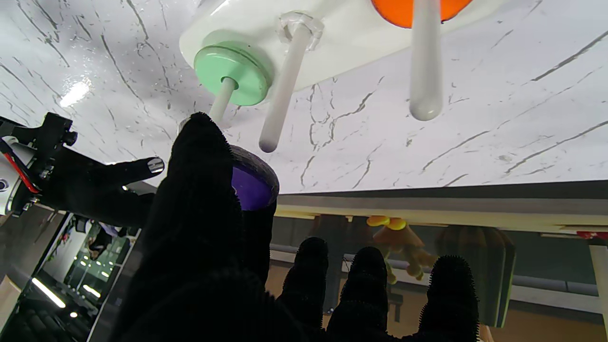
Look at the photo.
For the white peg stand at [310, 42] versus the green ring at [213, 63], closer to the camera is the white peg stand.
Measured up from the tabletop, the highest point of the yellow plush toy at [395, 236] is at 8cm.
